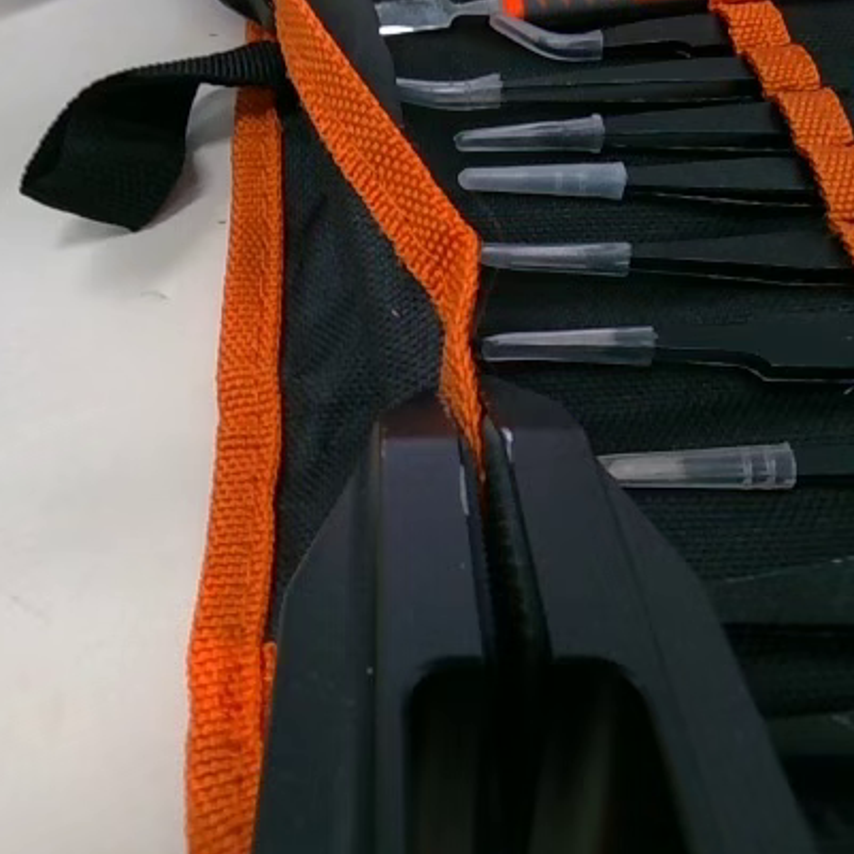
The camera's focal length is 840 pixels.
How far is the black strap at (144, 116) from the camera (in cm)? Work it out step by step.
Physical span ≈ 1.9 cm
Endpoints: (102, 79), (186, 154)
Span in pixels = sqrt((186 - 102)^2 + (154 - 79)^2) = 113 px
Depth = focal length * physical span / span in pixels = 840 * 1.9 / 113 = 14.1 cm
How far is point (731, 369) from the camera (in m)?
0.117
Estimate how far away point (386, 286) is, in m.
0.120
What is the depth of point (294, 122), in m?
0.152
